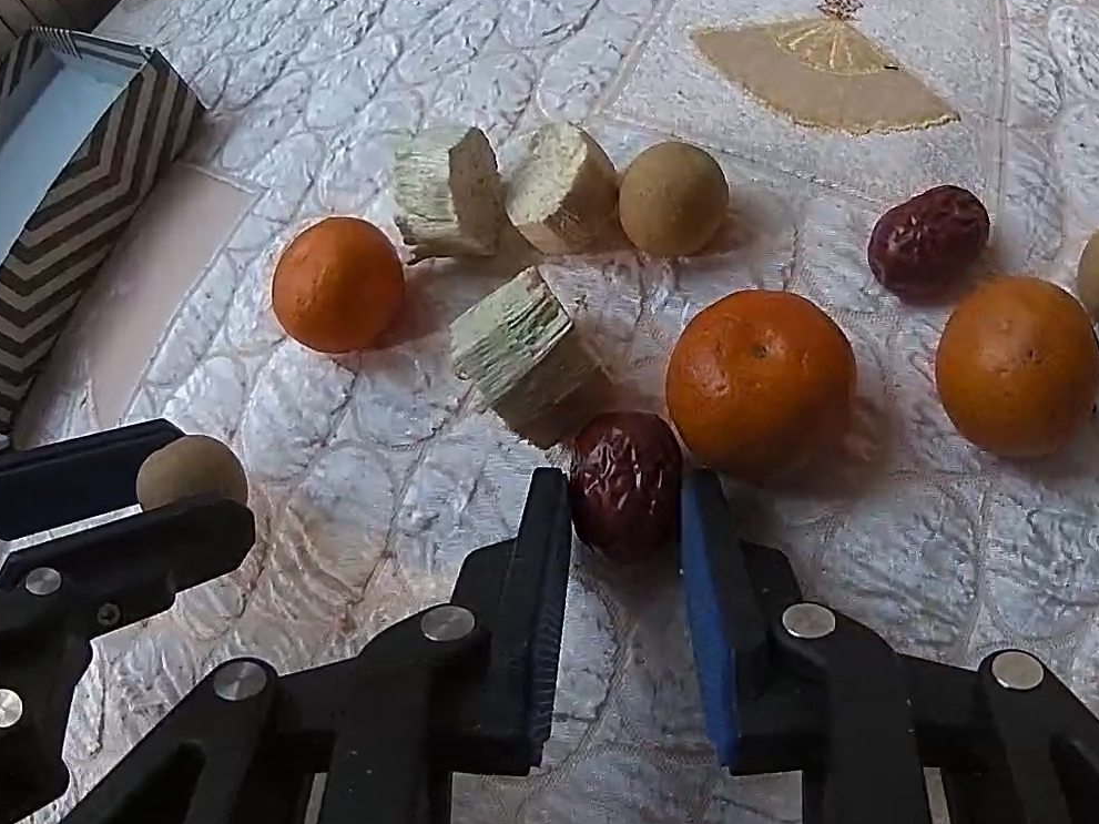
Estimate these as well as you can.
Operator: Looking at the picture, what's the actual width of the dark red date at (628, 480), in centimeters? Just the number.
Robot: 1.9
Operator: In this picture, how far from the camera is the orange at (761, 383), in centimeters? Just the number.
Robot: 10.8
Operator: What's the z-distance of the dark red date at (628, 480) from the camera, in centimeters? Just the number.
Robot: 11.5
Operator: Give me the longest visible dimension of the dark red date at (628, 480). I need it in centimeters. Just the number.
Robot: 2.8
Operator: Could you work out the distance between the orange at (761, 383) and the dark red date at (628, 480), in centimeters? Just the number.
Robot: 2.8
